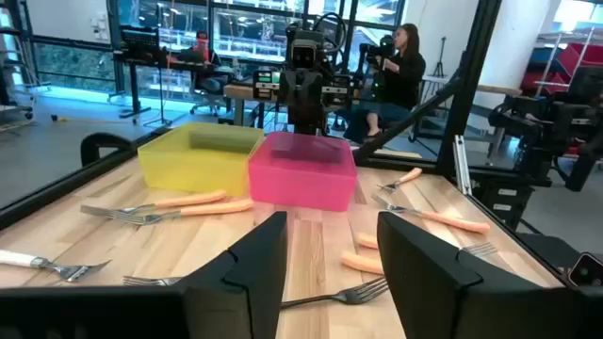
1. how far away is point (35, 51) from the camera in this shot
4.12 m
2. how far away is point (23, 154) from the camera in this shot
2.55 m
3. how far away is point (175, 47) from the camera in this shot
3.82 m
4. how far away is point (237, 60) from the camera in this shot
4.26 m
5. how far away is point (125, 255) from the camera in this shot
0.35 m
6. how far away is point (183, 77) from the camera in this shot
4.17 m
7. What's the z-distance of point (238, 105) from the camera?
2.03 m
